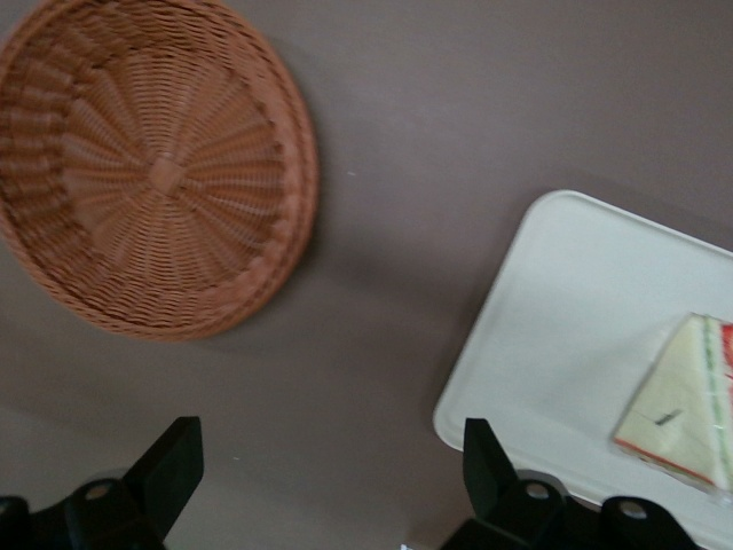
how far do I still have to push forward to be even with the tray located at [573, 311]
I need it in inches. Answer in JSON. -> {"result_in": 9.4}
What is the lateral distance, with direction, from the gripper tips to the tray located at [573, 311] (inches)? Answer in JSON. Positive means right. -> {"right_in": 7.8}
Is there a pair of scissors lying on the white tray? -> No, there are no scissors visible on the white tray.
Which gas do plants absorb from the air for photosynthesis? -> Plants absorb carbon dioxide from the air for photosynthesis.
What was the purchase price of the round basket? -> The price of the basket cannot be determined from the photo.
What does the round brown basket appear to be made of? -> It appears to be made of woven wicker or a similar material.
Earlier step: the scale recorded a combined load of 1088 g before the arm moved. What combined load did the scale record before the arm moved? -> 1088 g
